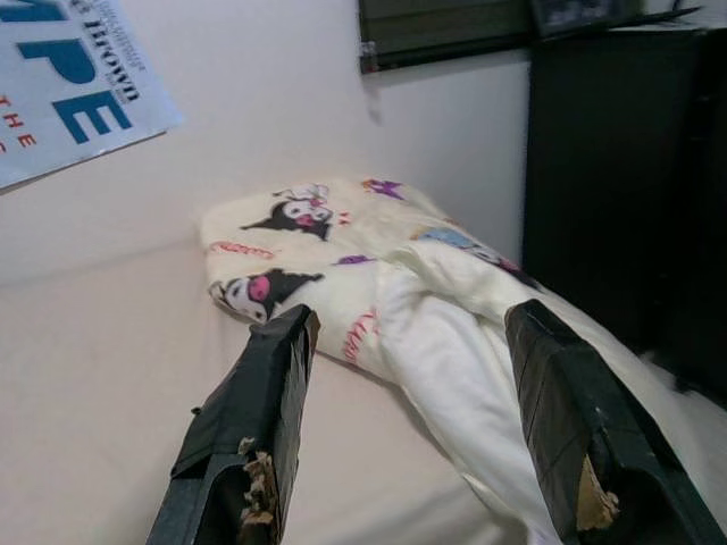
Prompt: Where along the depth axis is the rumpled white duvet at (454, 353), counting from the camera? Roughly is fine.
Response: Depth: 50 cm.

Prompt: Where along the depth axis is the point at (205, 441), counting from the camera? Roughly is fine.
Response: Depth: 7 cm.

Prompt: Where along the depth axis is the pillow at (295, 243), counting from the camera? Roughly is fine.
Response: Depth: 94 cm.

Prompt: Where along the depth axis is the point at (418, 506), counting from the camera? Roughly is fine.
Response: Depth: 48 cm.

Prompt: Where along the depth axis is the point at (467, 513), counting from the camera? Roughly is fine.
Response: Depth: 49 cm.

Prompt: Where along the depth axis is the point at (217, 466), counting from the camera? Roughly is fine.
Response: Depth: 6 cm.

